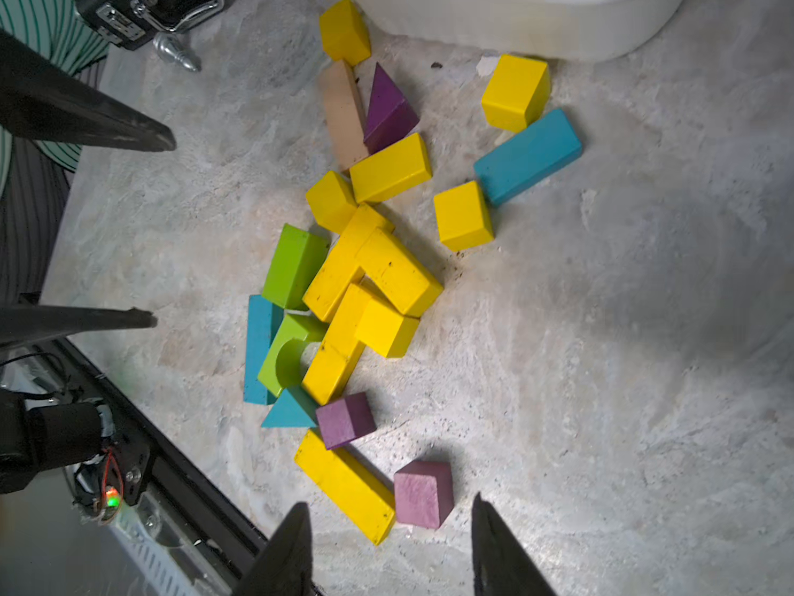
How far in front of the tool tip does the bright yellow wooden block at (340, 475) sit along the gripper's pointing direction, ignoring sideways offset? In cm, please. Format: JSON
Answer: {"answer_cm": 13.0}
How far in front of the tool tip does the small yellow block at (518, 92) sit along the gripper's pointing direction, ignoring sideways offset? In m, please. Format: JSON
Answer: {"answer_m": 0.199}
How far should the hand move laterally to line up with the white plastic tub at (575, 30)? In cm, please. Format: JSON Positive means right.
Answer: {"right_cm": 10.5}
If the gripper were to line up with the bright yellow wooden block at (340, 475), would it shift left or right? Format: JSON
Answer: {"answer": "left"}
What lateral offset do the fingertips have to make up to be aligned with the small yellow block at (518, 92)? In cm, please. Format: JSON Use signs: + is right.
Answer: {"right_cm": 8.3}
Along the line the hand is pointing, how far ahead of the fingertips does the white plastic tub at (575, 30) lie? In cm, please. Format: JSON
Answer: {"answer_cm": 18.4}
